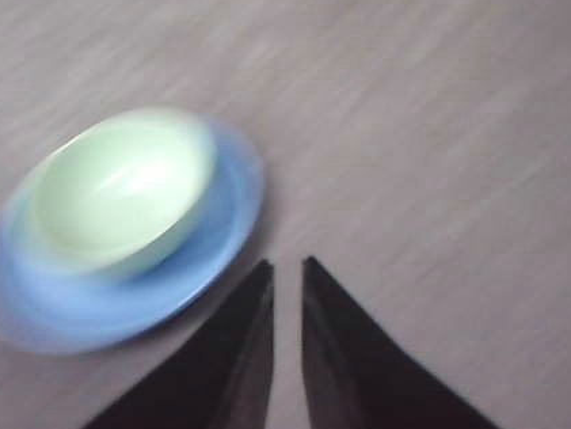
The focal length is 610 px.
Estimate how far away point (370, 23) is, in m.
0.64
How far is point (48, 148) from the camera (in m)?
0.57
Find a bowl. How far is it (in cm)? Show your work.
Position in the image: (122, 188)
Endpoints: (27, 184), (203, 195)
Span in the image = √((203 − 27)² + (195 − 184)²) = 176 px
Actual span ≈ 13.6 cm
Depth = focal length × actual span / span in the image = 610 × 13.6 / 176 = 47.1 cm
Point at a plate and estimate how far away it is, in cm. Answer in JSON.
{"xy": [221, 236], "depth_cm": 45.9}
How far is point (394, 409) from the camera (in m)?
0.07
